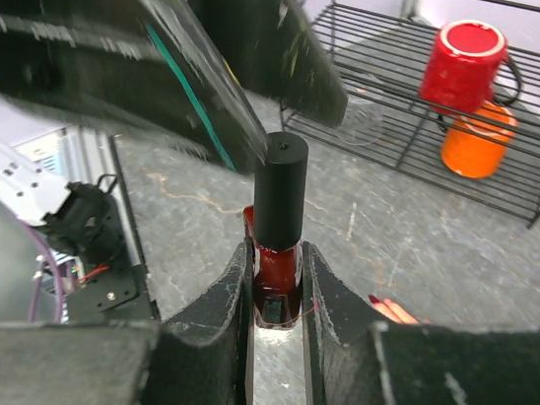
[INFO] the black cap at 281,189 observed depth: 10.7 centimeters
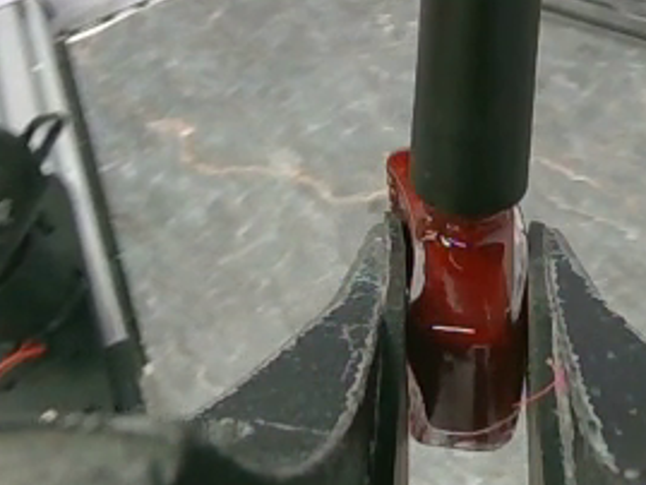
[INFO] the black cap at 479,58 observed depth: 10.7 centimeters
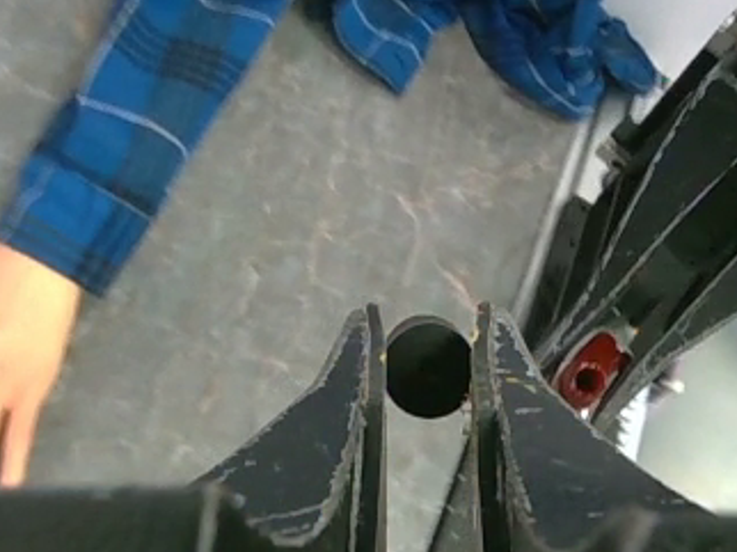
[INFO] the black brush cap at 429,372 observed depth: 15.3 centimeters
